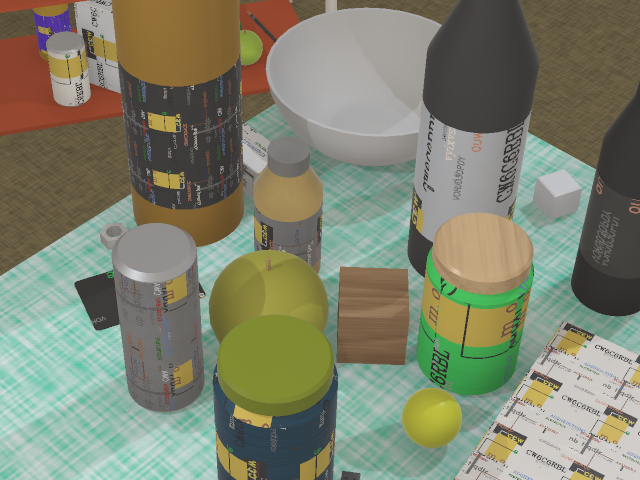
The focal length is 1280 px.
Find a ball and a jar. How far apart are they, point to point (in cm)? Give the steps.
Ball: pixel (431, 417), depth ≈ 83.0 cm
Jar: pixel (474, 303), depth ≈ 82.0 cm
Difference in the image plane ≈ 7.9 cm
Depth difference = 83.0 − 82.0 = 1.0 cm
Straight-line distance = √(difference in the image plane² + depth difference²) = √(7.9² + 1.0²) = 8.0 cm
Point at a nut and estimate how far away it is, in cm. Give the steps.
Location: (110, 232)
Opposite edges: (103, 243), (121, 223)
Span in the image = √((121 − 103)² + (243 − 223)²) = 27 px
Physical span ≈ 2.2 cm
Depth = focal length × physical span / span in the image = 1280 × 2.2 / 27 = 104.3 cm
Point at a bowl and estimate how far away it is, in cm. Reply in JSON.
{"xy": [354, 82], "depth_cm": 112.6}
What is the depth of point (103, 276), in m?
0.964
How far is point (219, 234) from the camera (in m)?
0.992
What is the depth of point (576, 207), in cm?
102.6
